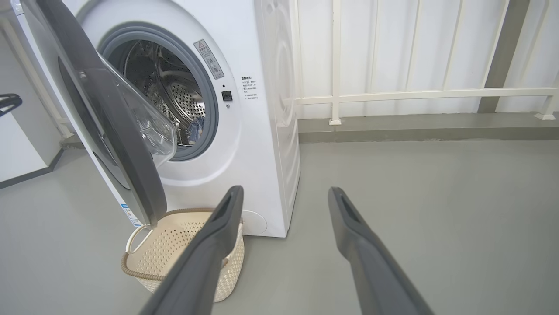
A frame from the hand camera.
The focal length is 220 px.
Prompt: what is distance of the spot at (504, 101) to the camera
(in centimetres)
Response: I'd say 109.3 cm.

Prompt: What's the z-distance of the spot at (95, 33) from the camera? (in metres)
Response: 0.428 m, roughly.

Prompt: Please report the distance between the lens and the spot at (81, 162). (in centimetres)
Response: The depth is 132.0 cm.

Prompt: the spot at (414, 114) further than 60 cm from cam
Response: yes

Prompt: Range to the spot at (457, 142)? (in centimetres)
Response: The camera is 102.1 cm from the spot at (457, 142).

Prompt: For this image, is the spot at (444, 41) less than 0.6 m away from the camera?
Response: no

